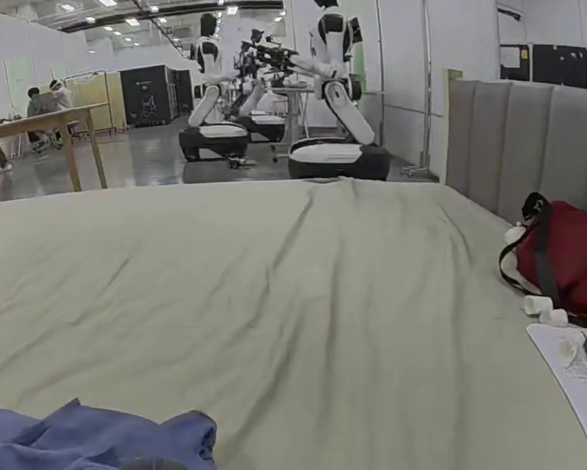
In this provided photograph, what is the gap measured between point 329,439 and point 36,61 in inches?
350.56

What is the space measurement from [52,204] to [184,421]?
1020mm

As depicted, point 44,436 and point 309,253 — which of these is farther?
point 309,253

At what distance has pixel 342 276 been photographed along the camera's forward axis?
61.5cm

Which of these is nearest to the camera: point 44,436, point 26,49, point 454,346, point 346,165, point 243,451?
point 44,436

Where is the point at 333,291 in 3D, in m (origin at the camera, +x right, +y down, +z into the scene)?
(0.060, 0.079, 0.568)

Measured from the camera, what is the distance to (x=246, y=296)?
0.54 m

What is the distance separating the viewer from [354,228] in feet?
2.72

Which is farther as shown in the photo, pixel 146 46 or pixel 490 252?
pixel 146 46

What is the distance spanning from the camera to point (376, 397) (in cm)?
37.2

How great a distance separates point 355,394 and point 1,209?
4.009ft

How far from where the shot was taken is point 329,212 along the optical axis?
3.046 ft

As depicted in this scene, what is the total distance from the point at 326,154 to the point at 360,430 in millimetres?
2406

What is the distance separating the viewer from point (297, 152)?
2.68 metres

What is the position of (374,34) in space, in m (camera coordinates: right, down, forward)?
(1.054, -2.243, 4.108)

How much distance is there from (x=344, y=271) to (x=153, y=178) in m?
3.13

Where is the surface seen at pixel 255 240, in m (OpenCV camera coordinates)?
(-0.073, 0.011, 0.743)

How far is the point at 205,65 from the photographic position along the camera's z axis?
11.849 ft

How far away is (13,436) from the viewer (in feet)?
0.75

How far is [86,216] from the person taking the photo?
2.928ft

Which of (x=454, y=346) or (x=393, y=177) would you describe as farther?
(x=393, y=177)

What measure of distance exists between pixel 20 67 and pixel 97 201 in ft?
24.73

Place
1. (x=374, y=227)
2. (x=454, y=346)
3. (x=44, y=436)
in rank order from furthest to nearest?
(x=374, y=227)
(x=454, y=346)
(x=44, y=436)
